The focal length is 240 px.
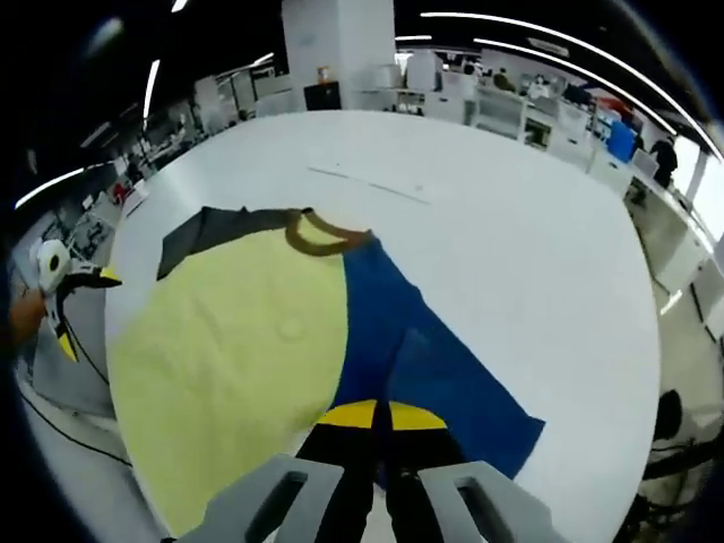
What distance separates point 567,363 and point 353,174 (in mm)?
446

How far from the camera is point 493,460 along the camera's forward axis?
132 mm

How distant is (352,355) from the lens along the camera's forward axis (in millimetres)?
199

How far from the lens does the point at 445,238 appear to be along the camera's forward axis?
28.9cm

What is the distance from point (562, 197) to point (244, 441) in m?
0.639

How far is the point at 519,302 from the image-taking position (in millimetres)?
222

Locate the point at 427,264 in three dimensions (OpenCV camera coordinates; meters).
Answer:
(0.059, -0.028, 0.263)

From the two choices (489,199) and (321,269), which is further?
(489,199)

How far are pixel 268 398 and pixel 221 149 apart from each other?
1152 millimetres

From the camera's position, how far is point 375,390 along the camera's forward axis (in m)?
0.175

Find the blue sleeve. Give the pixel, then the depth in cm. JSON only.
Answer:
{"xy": [436, 362], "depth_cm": 18.6}

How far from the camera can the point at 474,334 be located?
0.206 meters

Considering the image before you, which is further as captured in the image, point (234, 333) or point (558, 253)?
point (558, 253)

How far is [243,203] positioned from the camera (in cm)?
39.7

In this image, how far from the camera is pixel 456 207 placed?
333 mm

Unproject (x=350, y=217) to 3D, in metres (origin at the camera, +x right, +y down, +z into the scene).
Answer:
(-0.034, -0.101, 0.328)

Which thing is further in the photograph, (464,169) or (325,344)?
(464,169)

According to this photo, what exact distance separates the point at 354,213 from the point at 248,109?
18.791 feet
